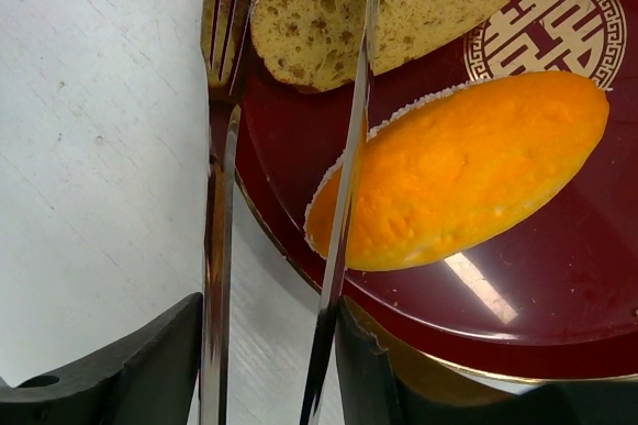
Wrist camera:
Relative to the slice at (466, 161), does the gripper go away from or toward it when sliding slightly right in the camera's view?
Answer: Toward
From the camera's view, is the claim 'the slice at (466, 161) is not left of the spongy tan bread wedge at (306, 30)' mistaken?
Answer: No
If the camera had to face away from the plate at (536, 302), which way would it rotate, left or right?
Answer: Left
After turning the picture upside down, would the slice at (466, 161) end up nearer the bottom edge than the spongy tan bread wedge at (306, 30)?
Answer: No
